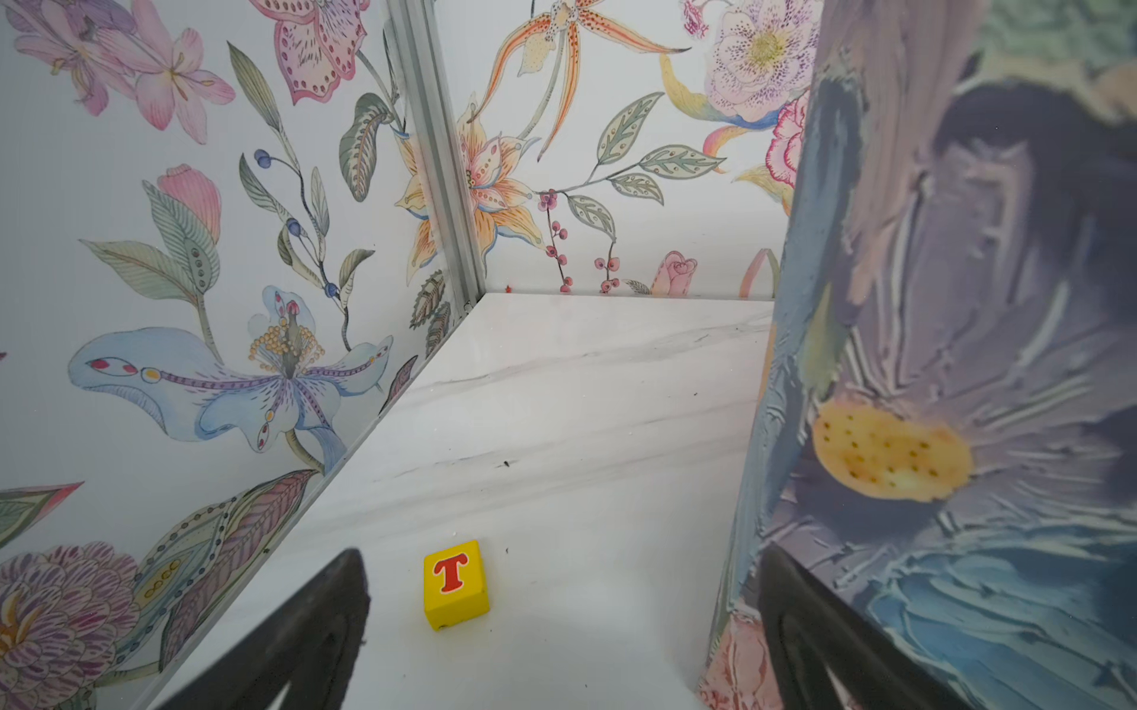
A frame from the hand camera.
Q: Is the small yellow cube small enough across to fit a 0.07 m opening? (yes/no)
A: Yes.
